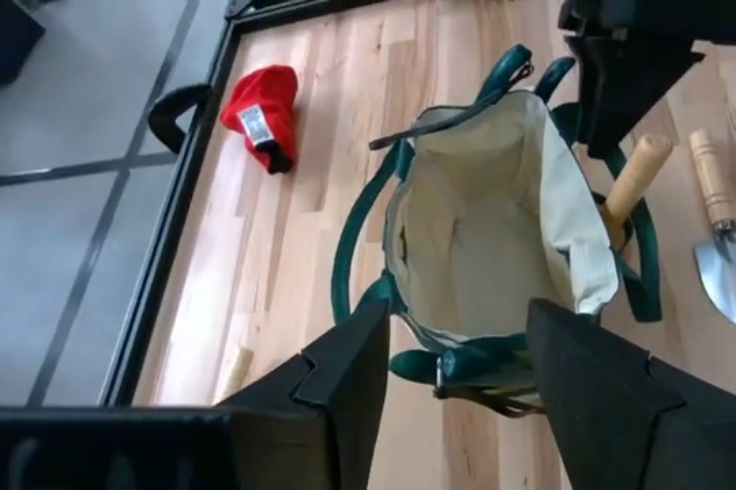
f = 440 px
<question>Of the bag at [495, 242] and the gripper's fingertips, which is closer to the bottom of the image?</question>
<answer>the gripper's fingertips</answer>
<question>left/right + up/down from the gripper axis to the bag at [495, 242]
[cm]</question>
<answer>right: 5.7; down: 7.5</answer>
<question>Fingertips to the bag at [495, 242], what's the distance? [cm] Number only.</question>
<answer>29.3</answer>
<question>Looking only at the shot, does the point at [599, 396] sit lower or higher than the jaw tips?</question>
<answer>lower</answer>
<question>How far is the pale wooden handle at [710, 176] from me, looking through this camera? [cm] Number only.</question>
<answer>37.7</answer>
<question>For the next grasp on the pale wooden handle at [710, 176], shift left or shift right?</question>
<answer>right</answer>
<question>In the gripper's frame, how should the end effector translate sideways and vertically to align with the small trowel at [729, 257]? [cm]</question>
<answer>right: 23.7; down: 7.0</answer>
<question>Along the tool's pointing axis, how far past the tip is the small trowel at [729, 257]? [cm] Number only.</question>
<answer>22.9</answer>
